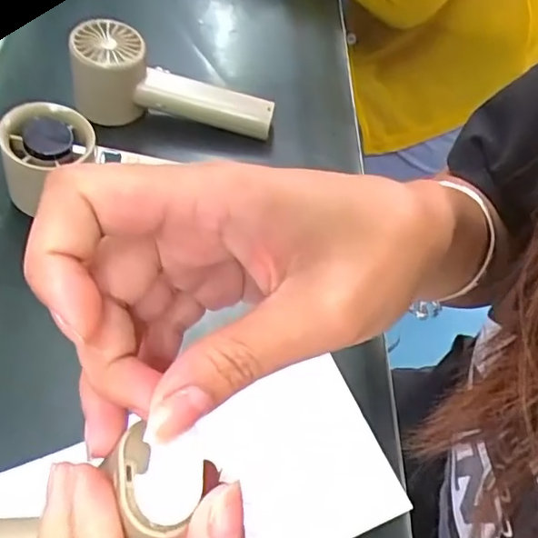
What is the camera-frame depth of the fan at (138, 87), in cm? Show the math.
Opposite edges: (73, 84), (274, 102)
Physical size across the view ≈ 16.2 cm
Size in pixels = √((274 − 73)² + (102 − 84)²) = 202 px
Focal length ≈ 560 px
Distance from the camera = focal length × physical size / size in pixels = 560 × 16.2 / 202 = 44.9 cm
